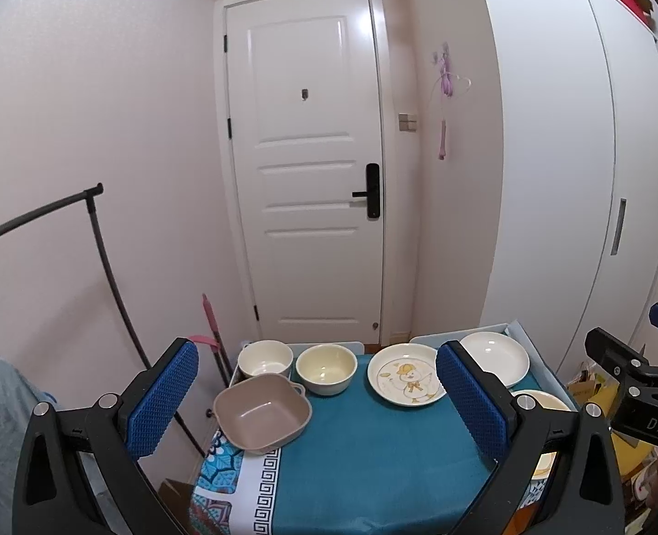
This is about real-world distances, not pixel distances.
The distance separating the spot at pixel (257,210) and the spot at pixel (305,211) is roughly 264 mm.
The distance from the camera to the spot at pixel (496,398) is 70 mm.
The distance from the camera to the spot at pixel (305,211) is 1465 mm.
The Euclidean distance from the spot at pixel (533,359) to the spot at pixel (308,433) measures 496 mm.
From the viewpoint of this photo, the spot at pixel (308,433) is 430 mm away.
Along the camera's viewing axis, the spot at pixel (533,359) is 476 mm out.
